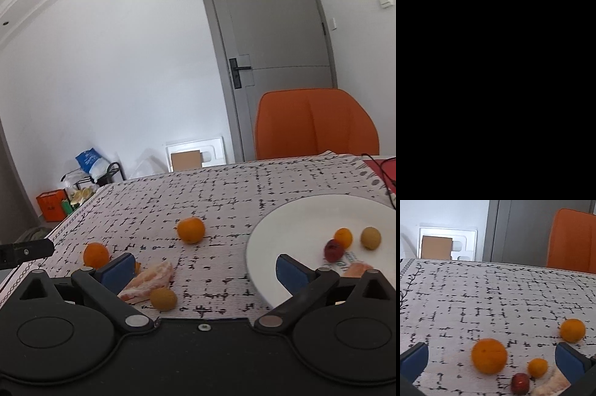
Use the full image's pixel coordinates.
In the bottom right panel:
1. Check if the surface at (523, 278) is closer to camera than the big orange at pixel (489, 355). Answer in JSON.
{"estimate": false}
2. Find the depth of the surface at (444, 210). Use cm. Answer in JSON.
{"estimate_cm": 156.6}
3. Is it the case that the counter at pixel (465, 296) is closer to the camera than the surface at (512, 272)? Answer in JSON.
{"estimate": true}
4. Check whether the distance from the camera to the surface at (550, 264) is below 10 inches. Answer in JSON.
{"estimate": false}
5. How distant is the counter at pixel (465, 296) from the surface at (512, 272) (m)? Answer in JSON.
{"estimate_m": 0.167}
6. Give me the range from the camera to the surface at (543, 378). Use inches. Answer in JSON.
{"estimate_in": 9.9}
